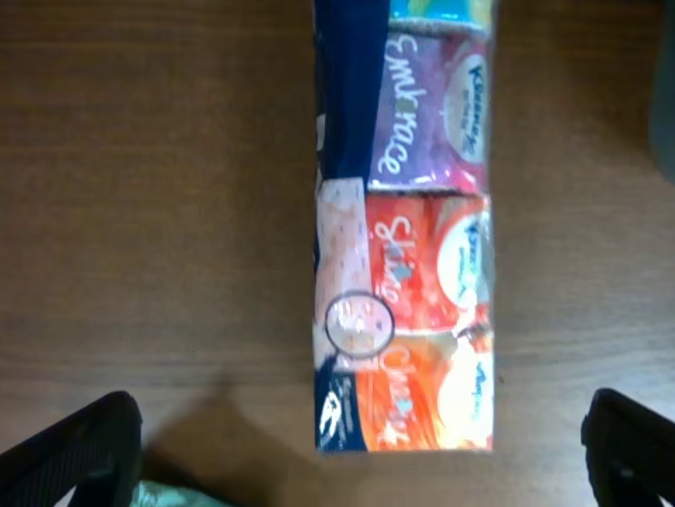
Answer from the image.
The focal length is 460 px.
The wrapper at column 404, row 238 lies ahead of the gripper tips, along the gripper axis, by 8.0 cm.
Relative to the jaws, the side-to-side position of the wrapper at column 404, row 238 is 1.0 cm to the right.
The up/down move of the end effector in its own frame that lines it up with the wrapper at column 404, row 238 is 0.5 cm up.
